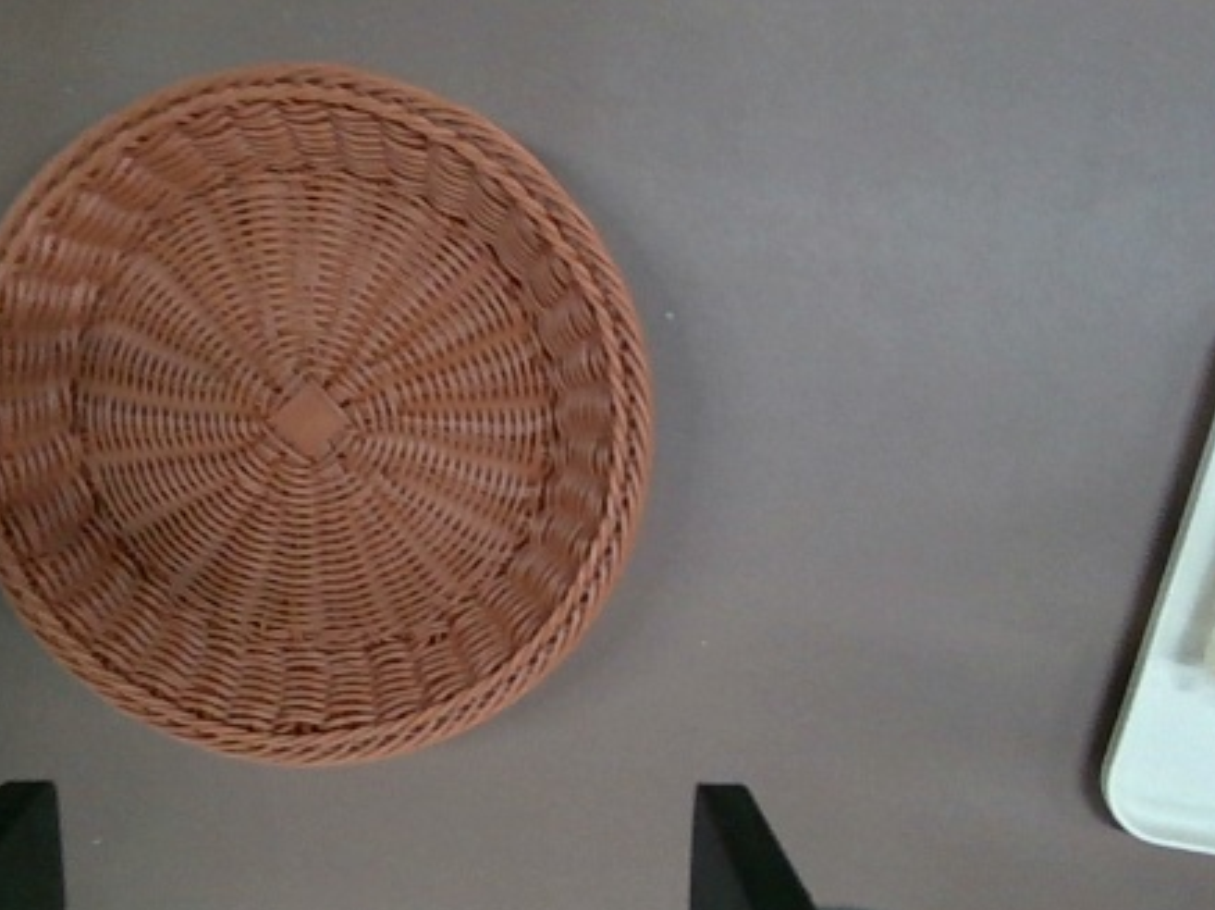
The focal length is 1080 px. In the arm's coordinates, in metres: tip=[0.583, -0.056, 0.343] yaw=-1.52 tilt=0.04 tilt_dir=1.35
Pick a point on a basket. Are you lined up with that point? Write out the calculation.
Basket: at (306, 417)
Spot straight below the gripper: (465, 460)
Error right in the picture ≈ -0.071 m
Error up in the picture ≈ 0.020 m
Picture right, in the arm's axes = (cos(yaw), sin(yaw)) = (cos(-1.52), sin(-1.52)) = (0.051, -0.999)
Picture up, in the arm's axes = (-sin(yaw), cos(yaw)) = (0.999, 0.051)
Move = error right · picture right + error up · picture up = -0.071 · (0.051, -0.999) + 0.020 · (0.999, 0.051) = (0.016, 0.072) m
Target = tip + move = (0.583, -0.056) + (0.016, 0.072) = (0.599, 0.016) m
Length of the move = √(0.016² + 0.072²) = 0.074 m
Lined up (within 0.02 m)? 0.074 ≥ 0.02, so no
